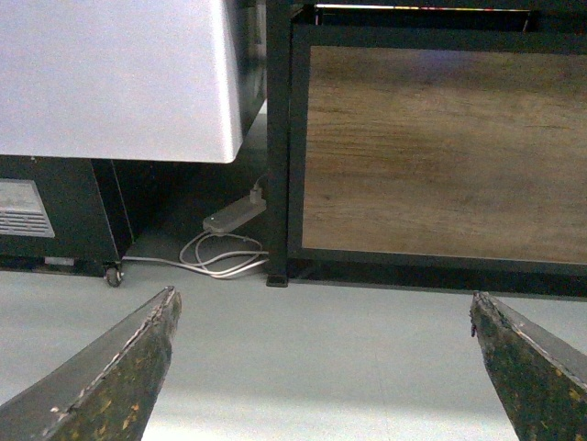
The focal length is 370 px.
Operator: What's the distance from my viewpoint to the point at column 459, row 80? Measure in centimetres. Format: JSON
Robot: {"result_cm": 60.9}
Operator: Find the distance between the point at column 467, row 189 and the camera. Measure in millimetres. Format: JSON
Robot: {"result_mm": 713}
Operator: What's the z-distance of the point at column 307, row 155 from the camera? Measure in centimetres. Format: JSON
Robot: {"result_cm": 70.5}
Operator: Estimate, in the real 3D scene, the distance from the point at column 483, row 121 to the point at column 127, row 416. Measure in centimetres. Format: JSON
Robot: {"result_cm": 71.2}
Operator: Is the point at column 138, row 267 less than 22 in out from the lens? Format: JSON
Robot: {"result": false}
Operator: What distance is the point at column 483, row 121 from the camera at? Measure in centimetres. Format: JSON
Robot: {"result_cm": 64.1}
